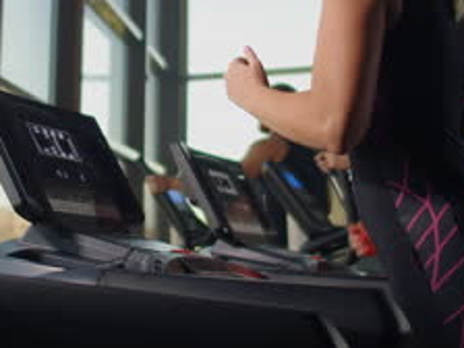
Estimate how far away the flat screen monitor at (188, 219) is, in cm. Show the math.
Opposite edges: (167, 190), (203, 247)
Real size ≈ 23.7 cm
Apparent size = √((203 − 167)² + (247 − 190)²) = 67 px
Focal length ≈ 870 px
Depth = focal length × real size ÷ apparent size = 870 × 23.7 ÷ 67 = 307.7 cm
